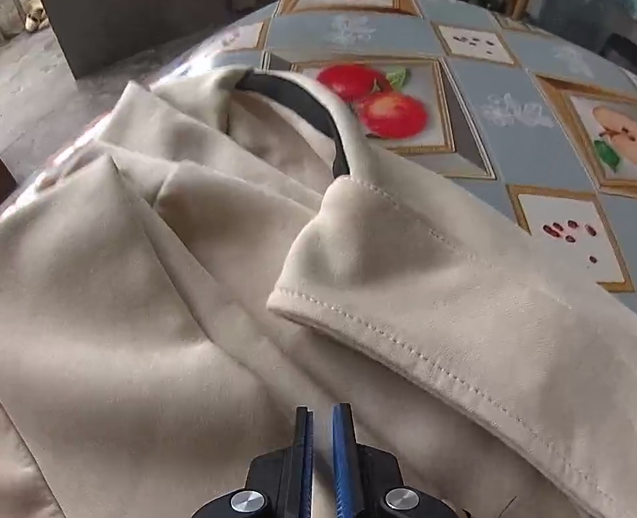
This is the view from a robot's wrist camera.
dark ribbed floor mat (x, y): Not found
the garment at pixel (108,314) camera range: 136 mm
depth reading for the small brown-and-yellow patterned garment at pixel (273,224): Not in frame
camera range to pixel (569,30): 1163 mm
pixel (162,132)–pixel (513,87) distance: 242 mm
